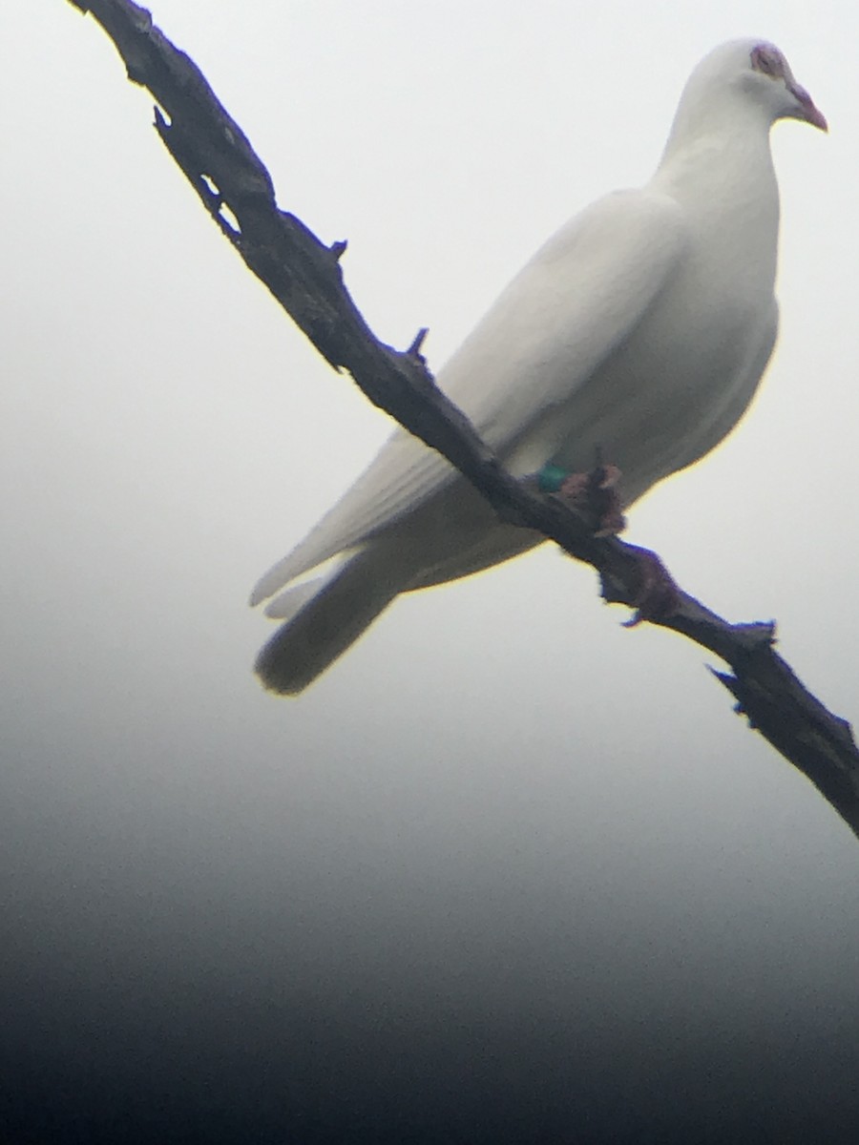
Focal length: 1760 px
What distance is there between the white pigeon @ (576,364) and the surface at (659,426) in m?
Estimated: 0.050 metres.
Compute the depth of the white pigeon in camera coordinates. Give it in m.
Maybe 0.665 metres.
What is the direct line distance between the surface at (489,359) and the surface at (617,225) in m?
Straight line: 0.071 metres.
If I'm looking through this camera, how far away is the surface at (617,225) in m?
The surface at (617,225) sits about 0.684 metres away.
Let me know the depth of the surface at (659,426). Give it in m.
Its depth is about 0.694 metres.
